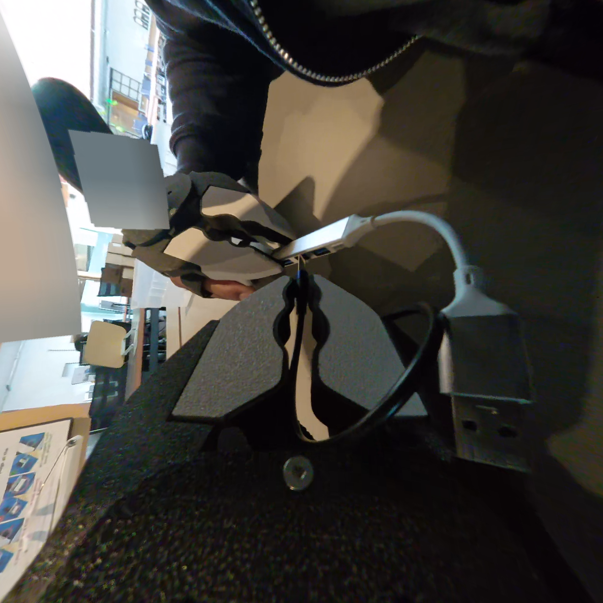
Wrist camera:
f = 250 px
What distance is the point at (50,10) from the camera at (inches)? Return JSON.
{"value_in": 154.5}
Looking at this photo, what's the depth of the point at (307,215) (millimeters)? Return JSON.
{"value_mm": 219}
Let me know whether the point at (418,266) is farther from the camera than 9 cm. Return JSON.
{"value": true}
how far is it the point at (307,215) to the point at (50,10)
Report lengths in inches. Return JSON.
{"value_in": 274.8}
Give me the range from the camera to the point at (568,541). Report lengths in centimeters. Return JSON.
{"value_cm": 8.0}
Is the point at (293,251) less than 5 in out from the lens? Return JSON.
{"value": false}
